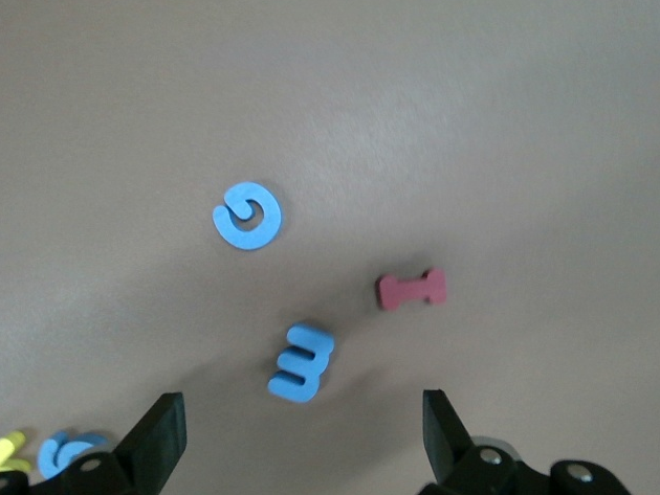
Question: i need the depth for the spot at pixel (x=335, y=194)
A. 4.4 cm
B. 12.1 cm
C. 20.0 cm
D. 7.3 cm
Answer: C

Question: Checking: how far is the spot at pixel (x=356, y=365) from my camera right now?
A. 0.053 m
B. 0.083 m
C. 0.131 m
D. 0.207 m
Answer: D

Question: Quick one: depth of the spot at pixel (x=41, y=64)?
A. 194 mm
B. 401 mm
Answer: A

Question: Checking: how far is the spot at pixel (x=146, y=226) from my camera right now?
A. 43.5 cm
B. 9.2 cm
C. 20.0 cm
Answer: C

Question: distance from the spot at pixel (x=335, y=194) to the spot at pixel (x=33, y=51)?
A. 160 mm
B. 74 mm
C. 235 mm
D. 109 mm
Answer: A

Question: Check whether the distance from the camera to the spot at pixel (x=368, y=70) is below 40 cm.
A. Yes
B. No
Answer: A

